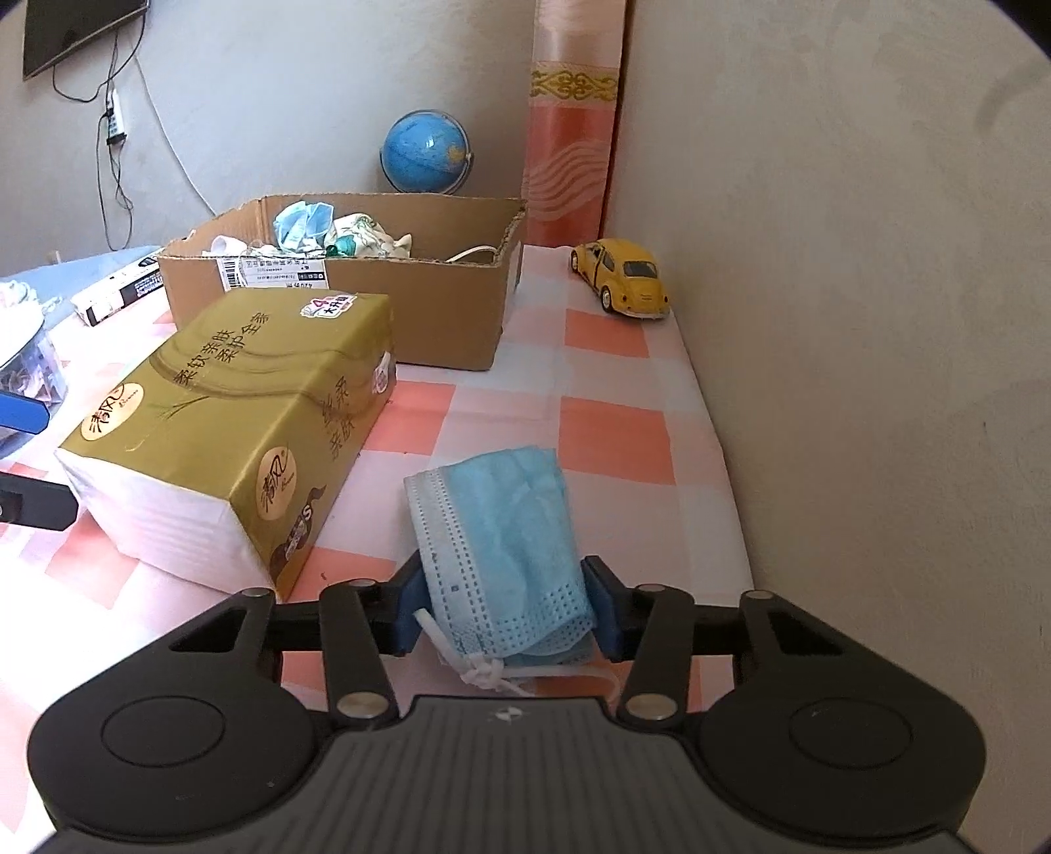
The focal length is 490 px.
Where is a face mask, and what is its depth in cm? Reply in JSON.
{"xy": [491, 517], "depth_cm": 13.5}
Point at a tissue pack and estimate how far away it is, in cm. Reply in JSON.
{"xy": [213, 464], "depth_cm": 12.5}
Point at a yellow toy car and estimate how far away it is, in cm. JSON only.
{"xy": [618, 268], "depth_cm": 33.1}
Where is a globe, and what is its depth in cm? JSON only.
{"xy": [425, 155], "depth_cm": 89.5}
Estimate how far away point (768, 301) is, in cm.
20.2
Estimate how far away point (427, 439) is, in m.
0.225
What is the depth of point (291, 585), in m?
0.157
